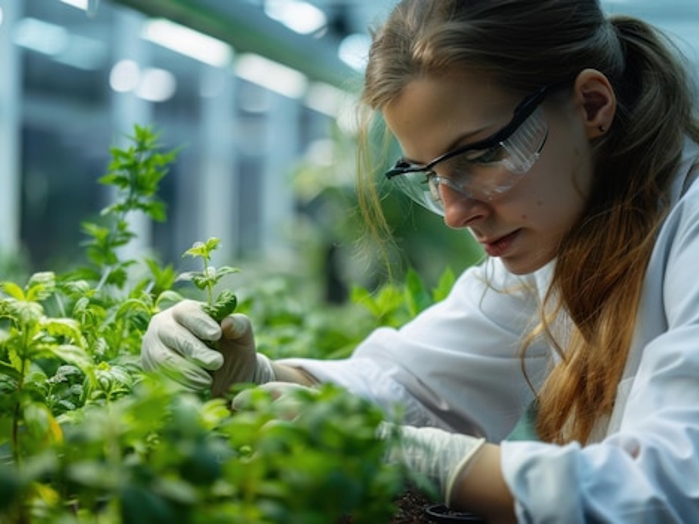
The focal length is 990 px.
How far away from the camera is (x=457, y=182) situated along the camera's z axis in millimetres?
1226

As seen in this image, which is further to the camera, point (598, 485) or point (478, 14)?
point (478, 14)

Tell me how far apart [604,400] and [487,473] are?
398 millimetres

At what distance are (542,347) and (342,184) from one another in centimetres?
432

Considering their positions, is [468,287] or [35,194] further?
[35,194]

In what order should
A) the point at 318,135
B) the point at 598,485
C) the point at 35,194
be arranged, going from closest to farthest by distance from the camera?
the point at 598,485 < the point at 35,194 < the point at 318,135

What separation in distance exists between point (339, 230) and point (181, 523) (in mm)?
5170

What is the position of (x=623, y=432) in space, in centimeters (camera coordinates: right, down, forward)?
(27, 17, 96)

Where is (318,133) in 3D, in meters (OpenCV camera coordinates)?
(-0.30, -1.27, 9.87)

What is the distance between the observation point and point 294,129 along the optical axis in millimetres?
9577

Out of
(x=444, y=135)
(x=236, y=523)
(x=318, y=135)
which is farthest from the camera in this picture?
(x=318, y=135)

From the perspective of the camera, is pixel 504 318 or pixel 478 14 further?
pixel 504 318

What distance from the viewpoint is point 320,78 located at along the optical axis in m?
2.77

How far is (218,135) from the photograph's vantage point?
8154 millimetres

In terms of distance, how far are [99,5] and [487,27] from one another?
2.62 ft

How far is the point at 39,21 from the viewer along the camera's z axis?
575 cm

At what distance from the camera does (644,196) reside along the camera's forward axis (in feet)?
4.14

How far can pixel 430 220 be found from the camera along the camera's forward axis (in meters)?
5.88

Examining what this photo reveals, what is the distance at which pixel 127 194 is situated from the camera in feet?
5.01

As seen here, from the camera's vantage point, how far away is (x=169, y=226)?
25.7 feet

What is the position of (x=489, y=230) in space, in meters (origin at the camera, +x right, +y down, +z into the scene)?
(0.18, -0.04, 1.26)

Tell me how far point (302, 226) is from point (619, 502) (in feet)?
21.5

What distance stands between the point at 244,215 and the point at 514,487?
8.42 metres
